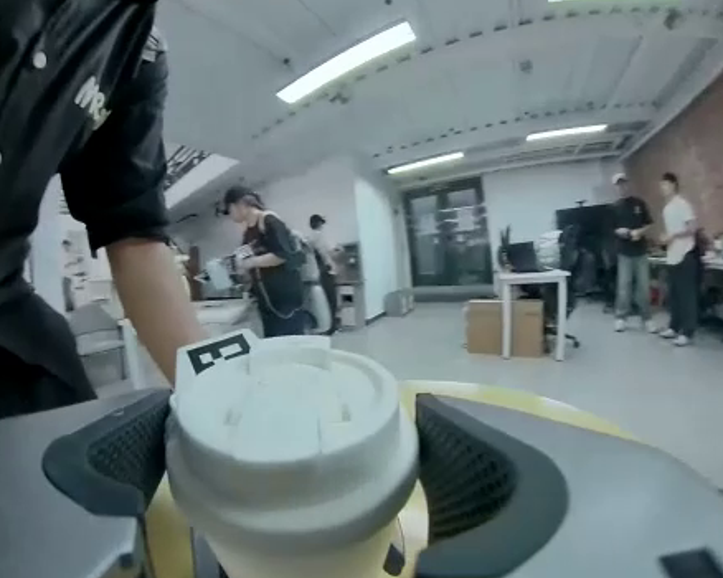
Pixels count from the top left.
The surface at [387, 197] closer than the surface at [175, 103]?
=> no
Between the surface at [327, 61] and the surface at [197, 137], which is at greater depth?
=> the surface at [197, 137]
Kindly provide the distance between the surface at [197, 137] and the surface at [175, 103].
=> 0.82 m
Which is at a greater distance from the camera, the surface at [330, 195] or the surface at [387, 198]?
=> the surface at [387, 198]
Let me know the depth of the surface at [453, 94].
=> 2.62 m
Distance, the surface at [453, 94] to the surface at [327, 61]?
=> 1.92 m
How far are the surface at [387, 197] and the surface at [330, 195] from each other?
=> 1.48 m
